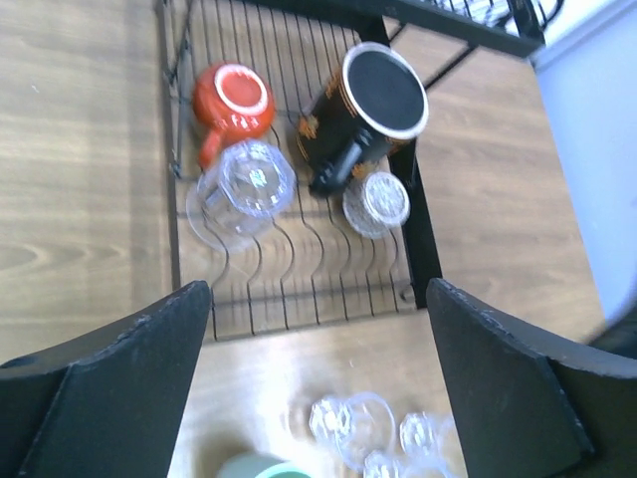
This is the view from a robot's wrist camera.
lens-to-tumblers at column 363, row 429 distance: 42 centimetres
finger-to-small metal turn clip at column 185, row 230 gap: not visible
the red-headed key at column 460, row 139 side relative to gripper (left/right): not in frame
the rack at column 418, row 240 lateral offset from jaws: right by 12 centimetres
